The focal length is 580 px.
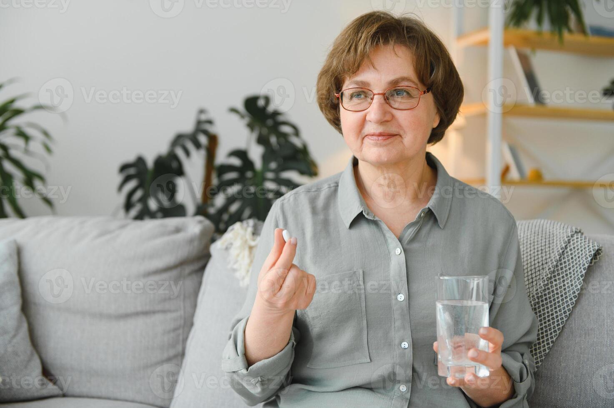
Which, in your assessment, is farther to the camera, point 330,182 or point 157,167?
point 157,167

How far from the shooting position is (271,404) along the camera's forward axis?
4.20ft

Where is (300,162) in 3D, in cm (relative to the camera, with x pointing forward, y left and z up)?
(228, 3, 16)

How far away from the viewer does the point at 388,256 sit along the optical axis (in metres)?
1.23

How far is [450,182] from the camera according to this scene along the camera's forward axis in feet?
4.44

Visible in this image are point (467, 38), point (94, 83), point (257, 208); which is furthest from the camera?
point (467, 38)

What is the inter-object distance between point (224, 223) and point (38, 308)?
2.75 ft

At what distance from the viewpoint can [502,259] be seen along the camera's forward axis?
1.27 m

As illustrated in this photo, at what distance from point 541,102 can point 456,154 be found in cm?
57

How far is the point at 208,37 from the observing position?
117 inches

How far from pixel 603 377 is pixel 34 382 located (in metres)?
1.47

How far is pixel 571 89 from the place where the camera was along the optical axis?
374 cm

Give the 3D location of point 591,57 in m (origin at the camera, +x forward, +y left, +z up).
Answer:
(3.77, -1.86, 0.96)

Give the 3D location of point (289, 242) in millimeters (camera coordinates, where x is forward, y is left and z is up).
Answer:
(1002, 30, -67)

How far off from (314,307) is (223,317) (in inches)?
17.1

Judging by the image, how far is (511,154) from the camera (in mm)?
3357

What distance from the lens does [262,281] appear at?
102 cm

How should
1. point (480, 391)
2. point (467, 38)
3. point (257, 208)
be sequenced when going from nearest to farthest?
point (480, 391)
point (257, 208)
point (467, 38)

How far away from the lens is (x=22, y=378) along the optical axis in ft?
5.26

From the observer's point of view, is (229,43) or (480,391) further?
(229,43)

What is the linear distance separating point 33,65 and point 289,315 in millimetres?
2248

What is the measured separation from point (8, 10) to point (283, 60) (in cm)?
133
